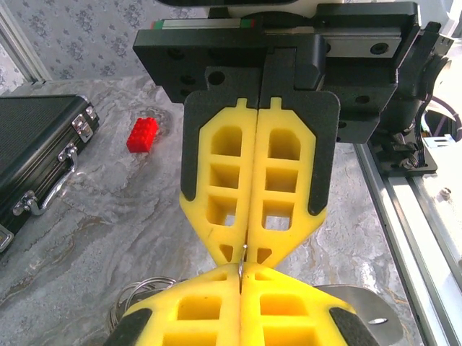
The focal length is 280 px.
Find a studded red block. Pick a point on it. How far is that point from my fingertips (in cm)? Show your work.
Where the fingertips would meet: at (238, 279), depth ~ 9.3 cm
Studded red block: at (140, 140), depth ~ 43.6 cm
Forward = object depth - fingertip depth = 43.6 - 9.3 = 34.3 cm
Right of the fingertips ~ -14.6 cm
Down from the fingertips ~ -8.5 cm
Total distance = sqrt(forward**2 + right**2 + down**2) = sqrt(34.3**2 + (-14.6)**2 + (-8.5)**2) = 38.2 cm
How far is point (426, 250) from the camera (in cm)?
29.1
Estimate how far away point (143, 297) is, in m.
0.288
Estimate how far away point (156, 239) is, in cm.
33.4
